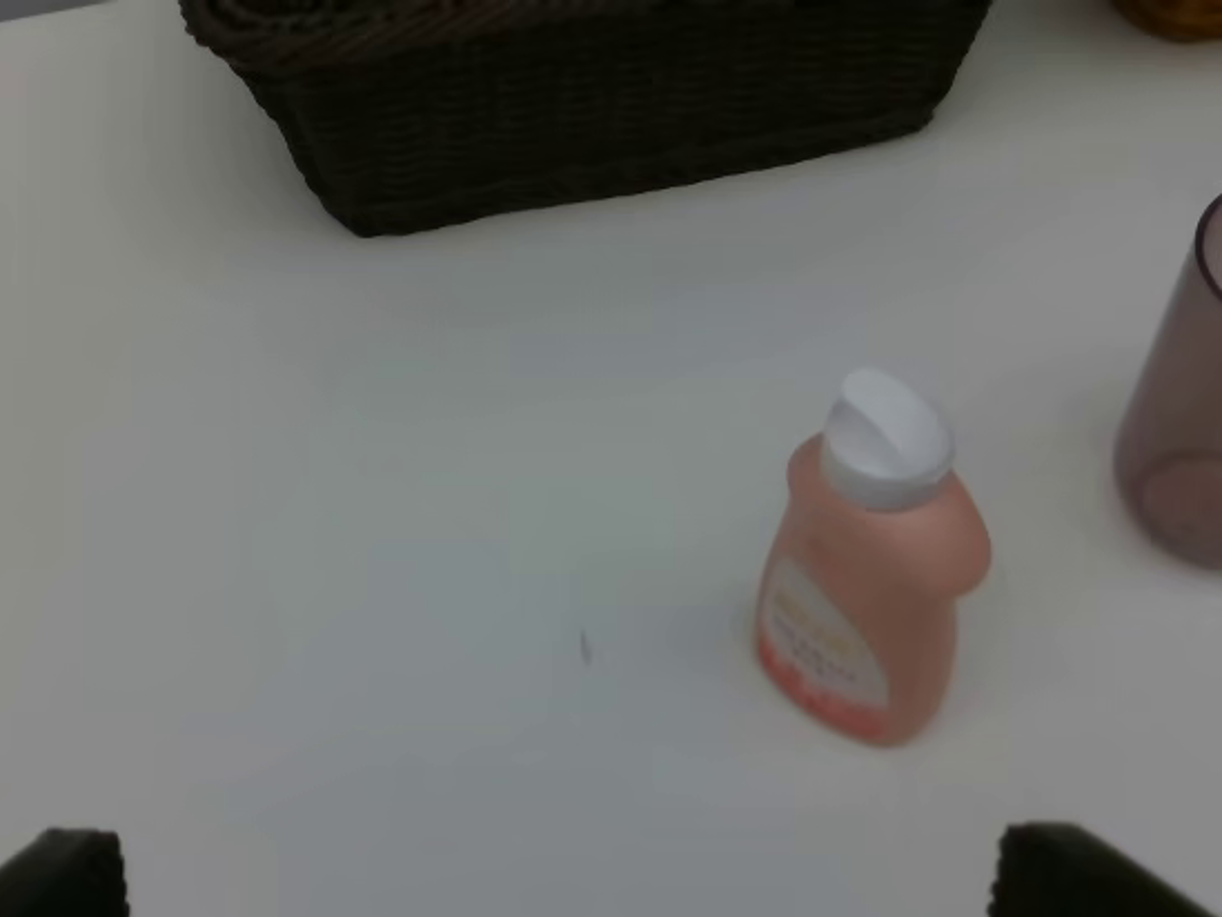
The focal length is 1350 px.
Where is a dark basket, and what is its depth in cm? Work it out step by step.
Pixel: (577, 114)
Edges: (272, 119), (931, 119)
Size in the image = 931 - 272 = 659 px
Real size: about 24.4 cm
Distance from the camera = focal length * real size / size in the image = 1350 * 24.4 / 659 = 50.0 cm
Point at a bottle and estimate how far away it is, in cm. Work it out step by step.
Pixel: (871, 568)
Edges: (781, 525), (972, 591)
Size in the image = sqrt((972 - 781)^2 + (591 - 525)^2) = 202 px
Real size: about 4.8 cm
Distance from the camera = focal length * real size / size in the image = 1350 * 4.8 / 202 = 32.1 cm
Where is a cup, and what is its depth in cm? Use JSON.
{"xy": [1176, 426], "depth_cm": 36.5}
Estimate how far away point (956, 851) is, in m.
0.353
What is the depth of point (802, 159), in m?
0.510
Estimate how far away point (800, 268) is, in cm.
48.0
